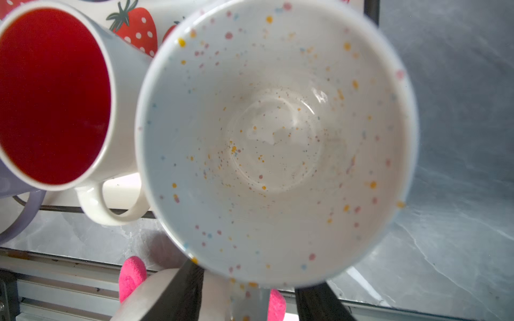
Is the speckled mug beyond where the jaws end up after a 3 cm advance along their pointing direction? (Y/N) Y.
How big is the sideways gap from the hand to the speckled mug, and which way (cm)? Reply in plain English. 2.2 cm right.
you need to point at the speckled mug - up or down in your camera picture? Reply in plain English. Up.
